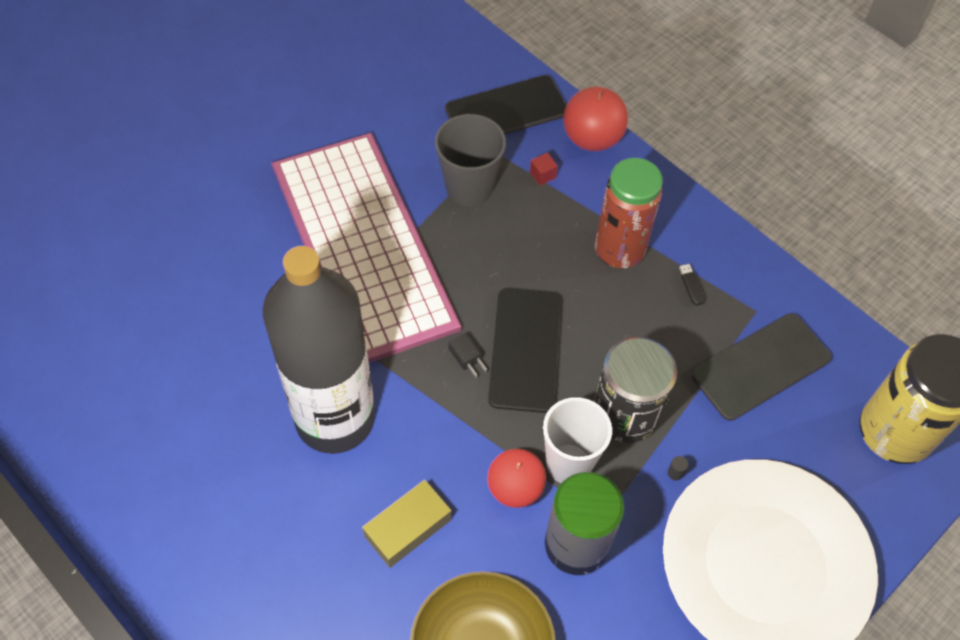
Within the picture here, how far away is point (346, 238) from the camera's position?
1290mm

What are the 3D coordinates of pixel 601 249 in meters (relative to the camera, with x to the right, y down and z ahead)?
(0.142, -0.082, 1.282)

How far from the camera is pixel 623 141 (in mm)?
1395

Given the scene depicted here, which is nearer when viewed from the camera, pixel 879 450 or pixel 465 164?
pixel 879 450

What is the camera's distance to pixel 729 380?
3.995ft

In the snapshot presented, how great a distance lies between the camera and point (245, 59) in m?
1.45

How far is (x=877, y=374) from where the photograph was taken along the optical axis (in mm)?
1236

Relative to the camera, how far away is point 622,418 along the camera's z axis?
113.4 cm

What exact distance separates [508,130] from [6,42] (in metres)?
0.68

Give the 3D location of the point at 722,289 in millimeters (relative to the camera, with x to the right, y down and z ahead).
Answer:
(285, -36, 1288)

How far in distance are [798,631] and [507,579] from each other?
292 millimetres

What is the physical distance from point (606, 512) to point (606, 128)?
51.7 cm

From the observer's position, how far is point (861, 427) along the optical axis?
1191 millimetres

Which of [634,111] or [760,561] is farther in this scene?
[634,111]

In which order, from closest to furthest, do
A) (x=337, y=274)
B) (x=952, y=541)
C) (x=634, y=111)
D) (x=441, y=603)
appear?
(x=337, y=274) < (x=441, y=603) < (x=952, y=541) < (x=634, y=111)

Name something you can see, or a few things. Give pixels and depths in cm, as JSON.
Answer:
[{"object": "jar", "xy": [915, 402], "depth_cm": 107.6}, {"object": "cup", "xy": [575, 437], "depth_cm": 116.5}]

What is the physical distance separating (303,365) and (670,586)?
0.42 meters

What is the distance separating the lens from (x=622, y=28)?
8.025 feet
